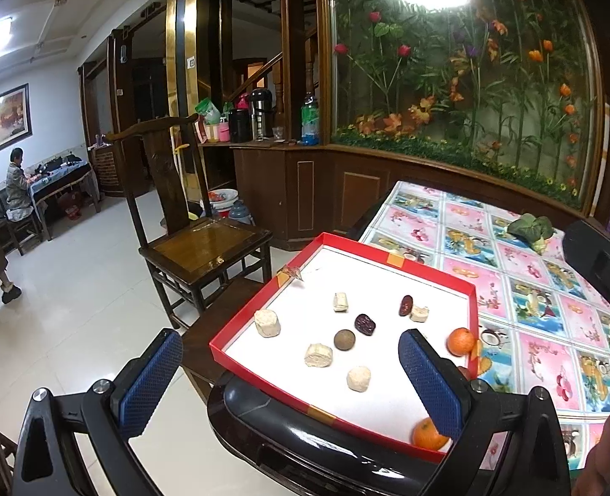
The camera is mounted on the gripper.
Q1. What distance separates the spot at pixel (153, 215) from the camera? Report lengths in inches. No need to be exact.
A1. I'd estimate 98 inches.

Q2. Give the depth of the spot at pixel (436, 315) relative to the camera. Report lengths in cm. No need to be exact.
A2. That's 31 centimetres.

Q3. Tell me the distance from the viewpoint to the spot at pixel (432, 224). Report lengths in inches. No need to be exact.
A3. About 22 inches.

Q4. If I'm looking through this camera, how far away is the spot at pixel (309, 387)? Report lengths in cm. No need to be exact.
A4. It's about 23 centimetres away.

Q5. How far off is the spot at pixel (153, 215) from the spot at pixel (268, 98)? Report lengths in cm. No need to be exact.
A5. The distance is about 177 centimetres.

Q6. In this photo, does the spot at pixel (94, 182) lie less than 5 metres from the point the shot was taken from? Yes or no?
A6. Yes.

